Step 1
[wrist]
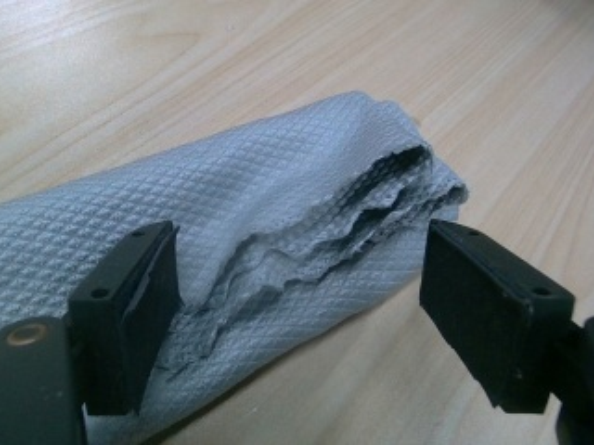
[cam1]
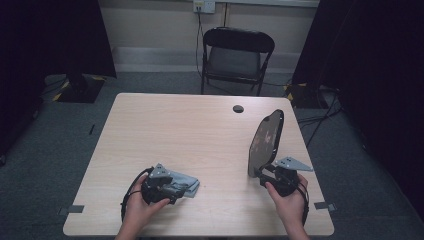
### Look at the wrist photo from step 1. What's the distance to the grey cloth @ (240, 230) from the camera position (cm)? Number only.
10.8

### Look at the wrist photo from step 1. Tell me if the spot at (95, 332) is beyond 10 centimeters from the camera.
No

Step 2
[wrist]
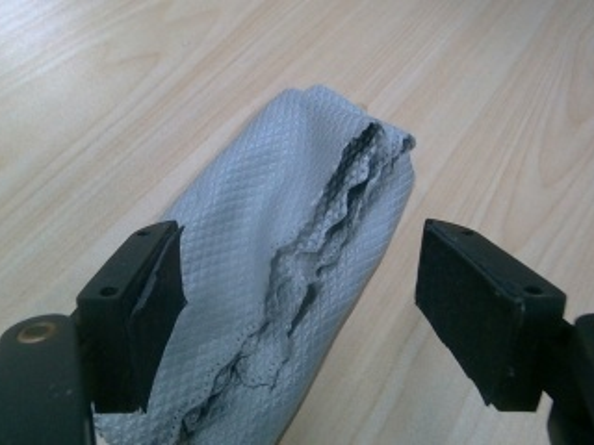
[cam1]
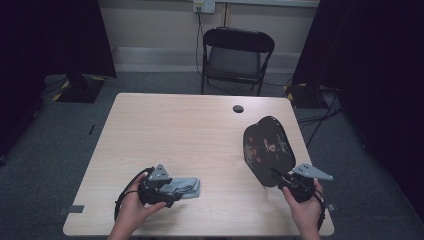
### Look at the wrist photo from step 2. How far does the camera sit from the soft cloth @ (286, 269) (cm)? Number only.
9.6

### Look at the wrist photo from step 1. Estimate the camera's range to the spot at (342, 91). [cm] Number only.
16.4

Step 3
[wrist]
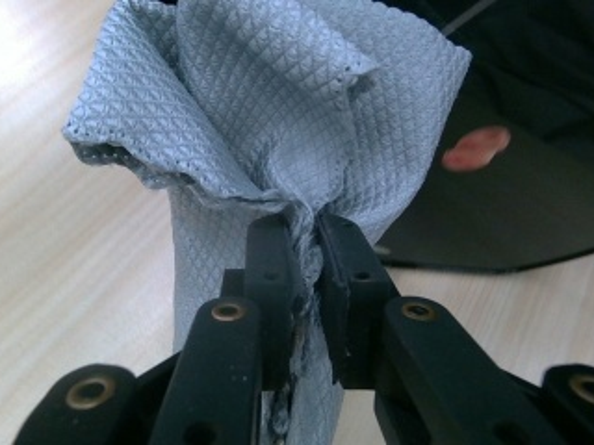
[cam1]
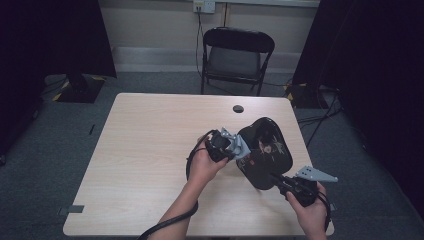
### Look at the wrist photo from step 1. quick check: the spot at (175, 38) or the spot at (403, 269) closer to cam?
spot at (403, 269)

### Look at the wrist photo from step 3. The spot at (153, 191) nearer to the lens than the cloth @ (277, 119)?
No

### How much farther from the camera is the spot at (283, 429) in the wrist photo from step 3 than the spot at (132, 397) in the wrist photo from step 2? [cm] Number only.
2.4

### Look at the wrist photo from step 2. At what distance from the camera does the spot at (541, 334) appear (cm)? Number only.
7.1

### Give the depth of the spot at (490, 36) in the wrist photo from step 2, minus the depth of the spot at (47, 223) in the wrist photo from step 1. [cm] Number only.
12.2

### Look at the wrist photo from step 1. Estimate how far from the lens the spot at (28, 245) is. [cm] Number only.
9.2

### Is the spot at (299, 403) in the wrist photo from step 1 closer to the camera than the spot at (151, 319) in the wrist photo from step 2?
No

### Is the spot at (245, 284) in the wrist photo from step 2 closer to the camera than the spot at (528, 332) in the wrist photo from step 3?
Yes

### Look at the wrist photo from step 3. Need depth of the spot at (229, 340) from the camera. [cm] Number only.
6.2

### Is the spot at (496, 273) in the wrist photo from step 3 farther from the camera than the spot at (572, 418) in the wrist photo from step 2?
Yes

